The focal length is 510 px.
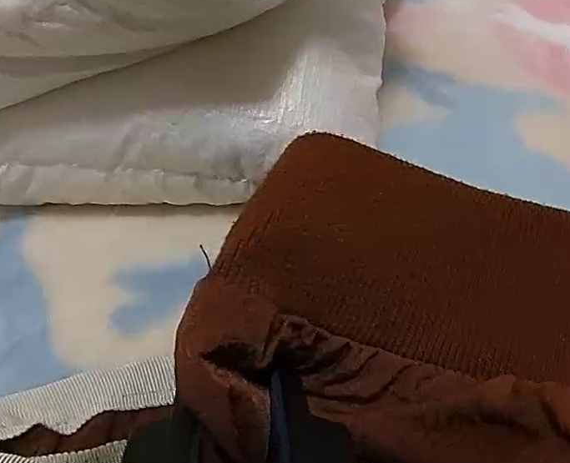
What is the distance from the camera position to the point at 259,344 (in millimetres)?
96

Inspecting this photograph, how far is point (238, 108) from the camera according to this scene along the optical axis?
0.431 ft

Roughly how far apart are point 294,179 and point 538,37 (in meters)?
0.165

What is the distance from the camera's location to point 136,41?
10.7 cm

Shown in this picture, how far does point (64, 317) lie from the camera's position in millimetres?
133

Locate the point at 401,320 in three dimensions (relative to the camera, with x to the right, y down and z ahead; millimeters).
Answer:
(23, 17, 100)

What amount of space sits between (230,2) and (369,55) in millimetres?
74

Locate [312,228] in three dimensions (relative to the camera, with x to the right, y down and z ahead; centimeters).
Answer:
(0.5, -0.1, 10.2)

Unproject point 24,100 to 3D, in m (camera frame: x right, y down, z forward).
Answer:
(-0.070, -0.037, 0.124)

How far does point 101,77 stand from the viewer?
0.405ft

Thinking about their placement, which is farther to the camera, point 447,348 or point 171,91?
point 171,91

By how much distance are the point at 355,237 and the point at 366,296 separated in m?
0.012

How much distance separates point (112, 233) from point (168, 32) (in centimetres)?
6.8

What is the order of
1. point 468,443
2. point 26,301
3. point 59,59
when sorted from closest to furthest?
1. point 468,443
2. point 59,59
3. point 26,301

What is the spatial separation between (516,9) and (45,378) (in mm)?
247

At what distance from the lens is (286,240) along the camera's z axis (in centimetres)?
10.1

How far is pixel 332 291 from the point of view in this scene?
100 mm

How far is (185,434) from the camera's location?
84 millimetres

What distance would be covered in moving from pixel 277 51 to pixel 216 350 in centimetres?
8.2

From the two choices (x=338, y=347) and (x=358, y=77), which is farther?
(x=358, y=77)

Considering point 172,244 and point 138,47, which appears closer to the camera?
point 138,47

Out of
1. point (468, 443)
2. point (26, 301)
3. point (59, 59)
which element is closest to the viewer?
point (468, 443)

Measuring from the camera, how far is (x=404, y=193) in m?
0.107
